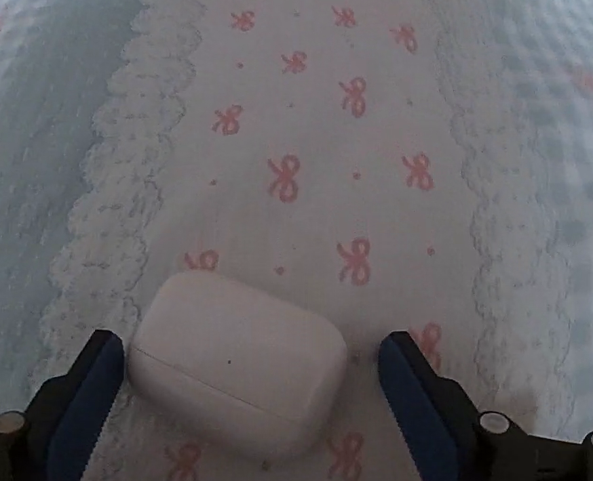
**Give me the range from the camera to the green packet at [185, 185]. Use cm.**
No green packet in this image.

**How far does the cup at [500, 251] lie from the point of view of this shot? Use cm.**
Can't see any cup.

